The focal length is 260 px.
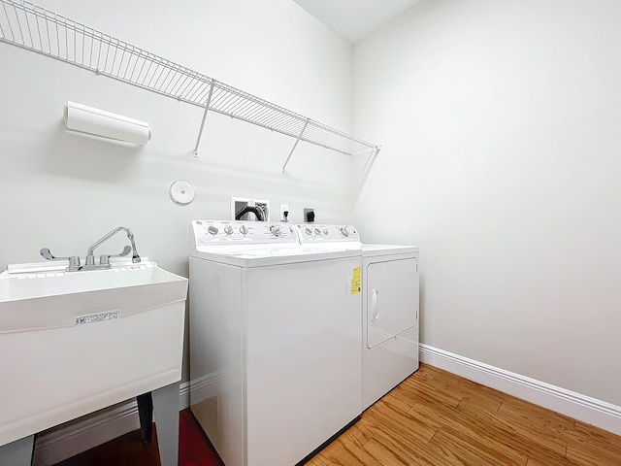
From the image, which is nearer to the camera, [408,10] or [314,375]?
[314,375]

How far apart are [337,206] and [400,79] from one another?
3.85ft

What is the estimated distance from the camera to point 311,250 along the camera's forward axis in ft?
4.23

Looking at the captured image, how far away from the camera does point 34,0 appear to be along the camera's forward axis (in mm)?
1110

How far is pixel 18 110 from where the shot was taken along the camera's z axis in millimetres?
1071

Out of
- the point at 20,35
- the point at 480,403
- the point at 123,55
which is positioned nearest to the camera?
the point at 20,35

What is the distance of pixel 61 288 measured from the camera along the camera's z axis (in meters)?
1.02

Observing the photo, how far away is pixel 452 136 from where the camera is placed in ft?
6.10

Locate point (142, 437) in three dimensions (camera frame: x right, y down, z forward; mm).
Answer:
(-836, 1014, 1288)

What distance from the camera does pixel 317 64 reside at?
7.28 ft

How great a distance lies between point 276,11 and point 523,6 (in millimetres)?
1598

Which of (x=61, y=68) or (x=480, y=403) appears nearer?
(x=61, y=68)

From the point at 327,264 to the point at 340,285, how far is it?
14 centimetres

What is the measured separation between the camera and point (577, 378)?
1395mm

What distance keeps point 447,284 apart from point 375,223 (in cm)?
76

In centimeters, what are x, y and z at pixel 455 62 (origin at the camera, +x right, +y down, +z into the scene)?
(103, -121, 184)

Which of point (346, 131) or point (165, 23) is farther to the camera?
point (346, 131)

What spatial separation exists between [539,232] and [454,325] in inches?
31.9

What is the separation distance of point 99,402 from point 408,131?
7.75 ft

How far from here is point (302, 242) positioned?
171 cm

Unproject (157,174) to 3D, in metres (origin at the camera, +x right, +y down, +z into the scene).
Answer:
(-0.83, -0.32, 1.40)

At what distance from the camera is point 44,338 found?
68cm

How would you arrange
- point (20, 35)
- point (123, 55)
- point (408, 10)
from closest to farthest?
point (20, 35)
point (123, 55)
point (408, 10)
